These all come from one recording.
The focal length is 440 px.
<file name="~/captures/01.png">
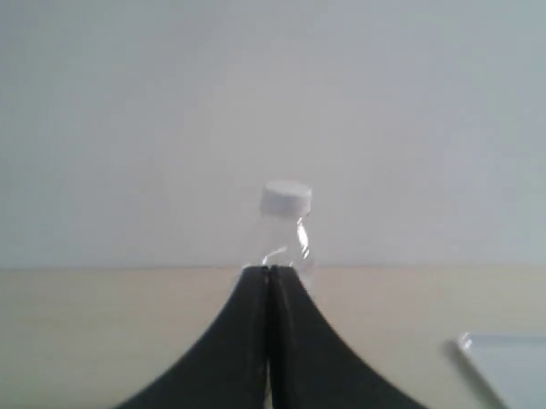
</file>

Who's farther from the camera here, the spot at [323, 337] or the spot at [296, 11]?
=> the spot at [296, 11]
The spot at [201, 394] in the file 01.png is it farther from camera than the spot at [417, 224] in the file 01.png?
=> no
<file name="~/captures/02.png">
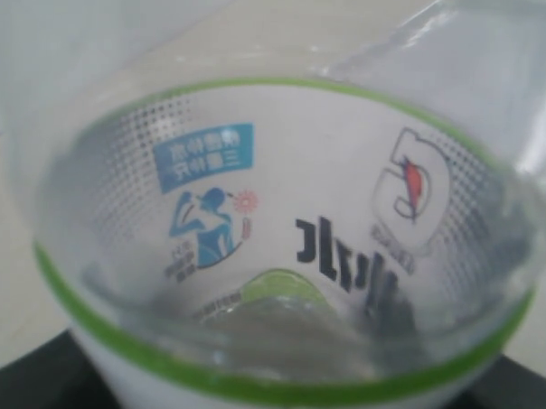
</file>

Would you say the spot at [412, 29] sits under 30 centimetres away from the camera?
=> no
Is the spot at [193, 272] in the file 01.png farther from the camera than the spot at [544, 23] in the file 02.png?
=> yes
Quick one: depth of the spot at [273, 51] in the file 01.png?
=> about 59.6 centimetres
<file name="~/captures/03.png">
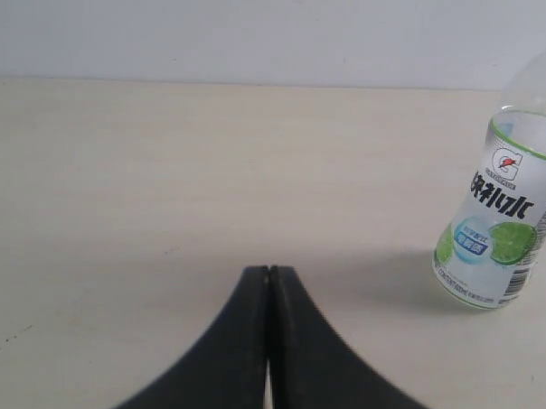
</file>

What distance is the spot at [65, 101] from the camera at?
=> about 57.0 centimetres
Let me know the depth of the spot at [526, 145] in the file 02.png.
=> about 26.2 centimetres
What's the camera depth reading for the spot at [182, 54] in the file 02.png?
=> about 43.3 centimetres
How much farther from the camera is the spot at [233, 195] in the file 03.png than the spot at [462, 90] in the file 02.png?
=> 12.9 centimetres
